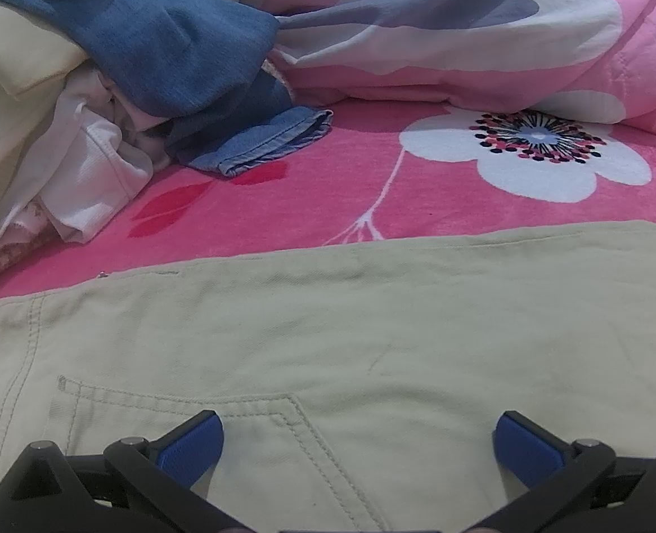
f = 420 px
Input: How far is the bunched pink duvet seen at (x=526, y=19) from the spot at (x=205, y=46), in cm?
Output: ~28.1 centimetres.
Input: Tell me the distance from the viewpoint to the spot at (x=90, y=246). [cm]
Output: ~28.4 centimetres.
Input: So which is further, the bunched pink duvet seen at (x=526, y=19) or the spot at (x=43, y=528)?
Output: The bunched pink duvet seen at (x=526, y=19).
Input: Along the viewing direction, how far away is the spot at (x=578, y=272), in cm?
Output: ~19.8 centimetres.
